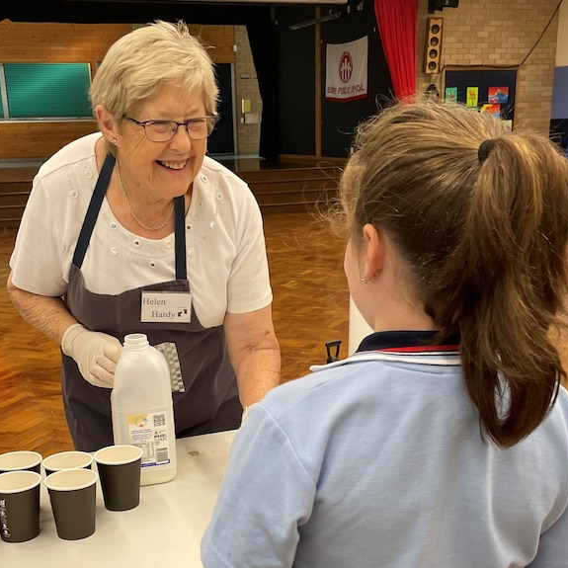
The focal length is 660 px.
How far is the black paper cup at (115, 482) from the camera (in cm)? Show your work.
Opposite edges: (118, 445), (118, 511)
Actual span: about 11.5 cm
Span in the image = 511 - 445 = 66 px
Distance = focal length * actual span / span in the image = 660 * 11.5 / 66 = 115.0 cm
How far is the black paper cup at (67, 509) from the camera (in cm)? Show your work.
Opposite edges: (71, 469), (71, 541)
Actual span: about 11.6 cm
Span in the image = 541 - 469 = 72 px
Distance = focal length * actual span / span in the image = 660 * 11.6 / 72 = 106.3 cm
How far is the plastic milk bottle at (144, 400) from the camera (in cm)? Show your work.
Opposite edges: (136, 333), (148, 485)
Actual span: about 27.8 cm
Span in the image = sqrt((148 - 136)^2 + (485 - 333)^2) = 152 px
Distance = focal length * actual span / span in the image = 660 * 27.8 / 152 = 120.7 cm
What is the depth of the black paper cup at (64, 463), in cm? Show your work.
Opposite edges: (41, 466), (92, 458)
Actual span: about 9.1 cm
Span in the image = sqrt((92 - 41)^2 + (466 - 458)^2) = 52 px
Distance = focal length * actual span / span in the image = 660 * 9.1 / 52 = 115.5 cm
